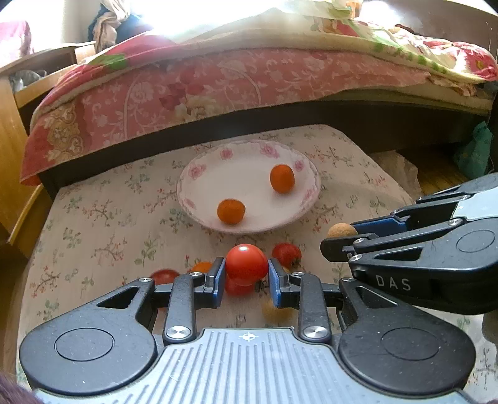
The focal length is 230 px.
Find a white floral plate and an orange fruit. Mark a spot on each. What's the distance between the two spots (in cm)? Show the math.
White floral plate: at (234, 170), depth: about 34.3 cm
Orange fruit: at (280, 176), depth: about 28.4 cm
Difference in the image plane: about 6.3 cm
Depth difference = 34.3 - 28.4 = 5.9 cm
Distance = sqrt(difference in the image plane^2 + depth difference^2) = sqrt(6.3^2 + 5.9^2) = 8.6 cm
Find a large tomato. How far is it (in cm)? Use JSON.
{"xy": [161, 277], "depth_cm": 19.5}
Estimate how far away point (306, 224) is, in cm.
27.5
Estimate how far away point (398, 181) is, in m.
0.693
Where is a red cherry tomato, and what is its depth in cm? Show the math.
Location: (246, 264)
Edges: (234, 247), (256, 281)
Apparent size = sqrt((256 - 234)^2 + (281 - 247)^2) = 40 px
Real size: about 2.6 cm
Distance from the camera = focal length * real size / apparent size = 230 * 2.6 / 40 = 14.9 cm
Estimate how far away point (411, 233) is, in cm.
9.9
